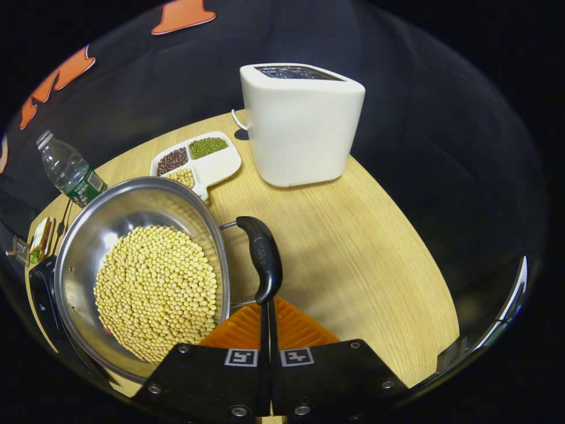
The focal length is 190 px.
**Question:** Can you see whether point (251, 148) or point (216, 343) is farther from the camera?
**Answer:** Point (251, 148).

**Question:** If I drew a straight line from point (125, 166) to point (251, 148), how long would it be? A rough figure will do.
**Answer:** 33 centimeters.

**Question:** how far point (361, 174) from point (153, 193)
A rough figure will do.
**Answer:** 30 centimeters.

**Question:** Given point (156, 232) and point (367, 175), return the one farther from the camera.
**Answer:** Point (367, 175).

